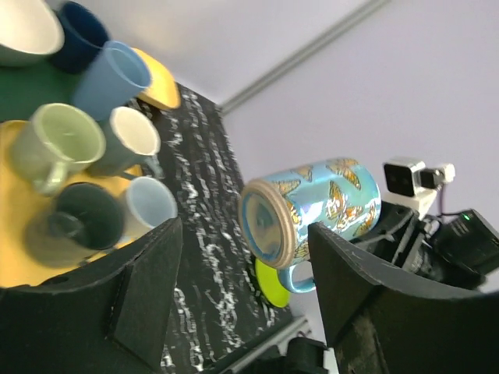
Which way should the camera pan to push the green mug at (x=61, y=140) further from the centre of the view, left or right?
right
If the green mug at (x=61, y=140) were pushed directly toward the centre of the photo, which way would it move in the image, left or right?
right
